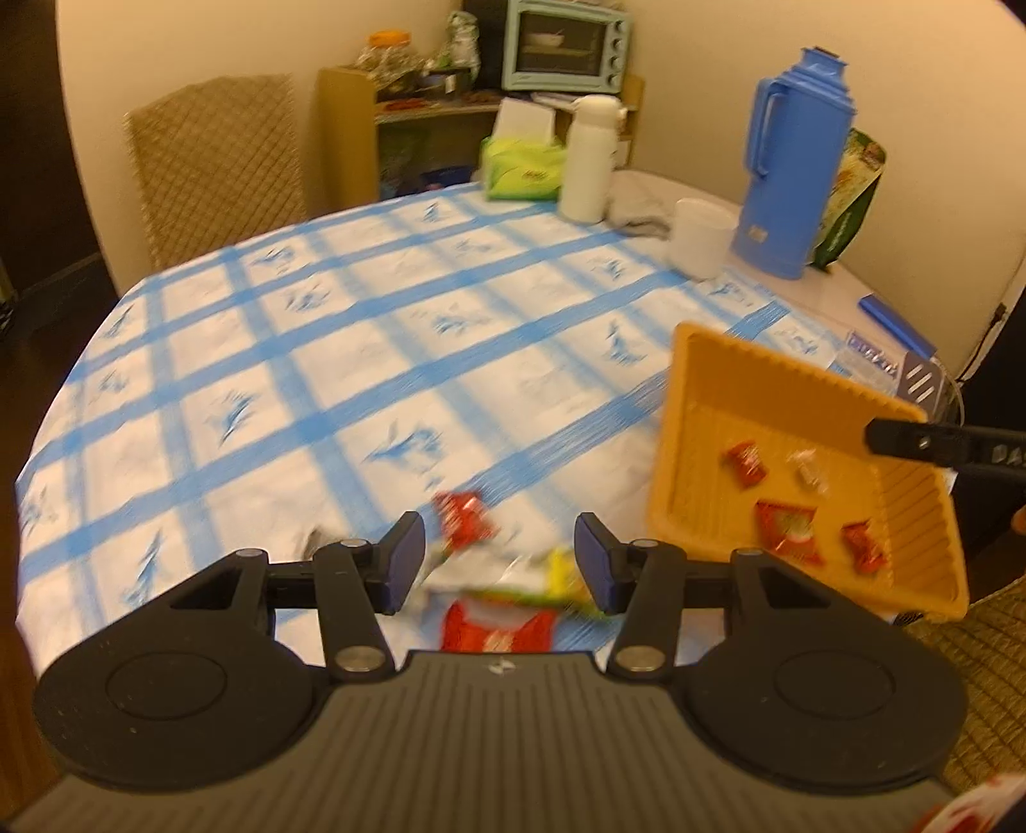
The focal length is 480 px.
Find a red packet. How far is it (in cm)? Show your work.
Position in the image: (463, 516)
Edge pixels: (440, 524), (485, 512)
Size in pixels = sqrt((485 - 440)^2 + (524 - 512)^2) = 47 px
Physical size ≈ 2.9 cm
Distance = focal length * physical size / size in pixels = 480 * 2.9 / 47 = 29.6 cm
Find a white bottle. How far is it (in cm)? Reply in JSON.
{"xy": [587, 161], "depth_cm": 58.1}
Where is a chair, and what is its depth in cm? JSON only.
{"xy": [218, 161], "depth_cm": 89.6}
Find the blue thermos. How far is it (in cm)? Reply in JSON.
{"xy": [796, 161], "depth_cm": 50.0}
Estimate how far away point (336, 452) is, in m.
0.338
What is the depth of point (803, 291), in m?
0.591
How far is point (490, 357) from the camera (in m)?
0.423
